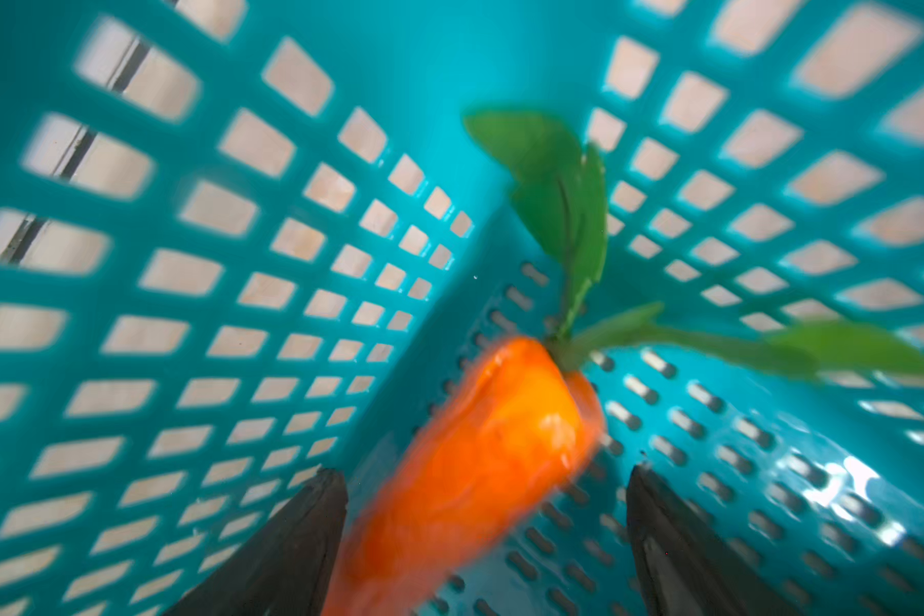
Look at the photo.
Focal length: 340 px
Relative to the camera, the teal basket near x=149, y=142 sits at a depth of 5.9 centimeters.
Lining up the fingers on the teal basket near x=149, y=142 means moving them 5.6 centimeters to the left and 8.3 centimeters up.
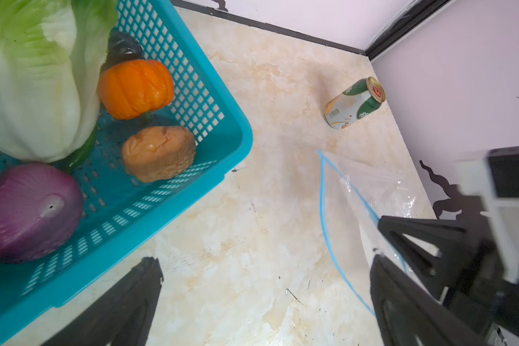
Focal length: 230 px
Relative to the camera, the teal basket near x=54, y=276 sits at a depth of 14.3 centimeters.
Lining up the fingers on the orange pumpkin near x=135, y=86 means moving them 13.2 centimeters to the left and 3.0 centimeters up.
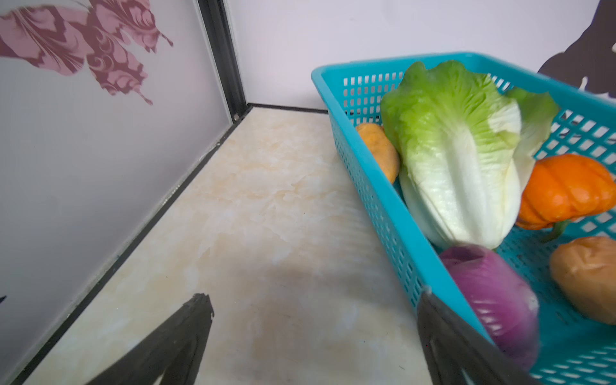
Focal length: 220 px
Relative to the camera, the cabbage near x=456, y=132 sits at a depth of 18.9 centimeters.
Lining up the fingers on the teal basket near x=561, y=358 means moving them 17.3 centimeters to the right and 8.0 centimeters down.
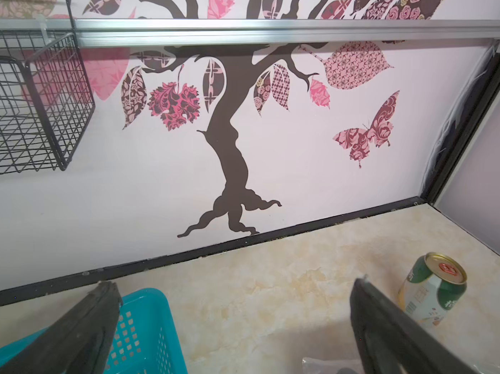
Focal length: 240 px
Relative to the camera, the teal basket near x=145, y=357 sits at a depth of 36.0 centimeters.
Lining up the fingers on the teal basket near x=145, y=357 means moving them 12.7 centimeters to the left and 32.3 centimeters down.
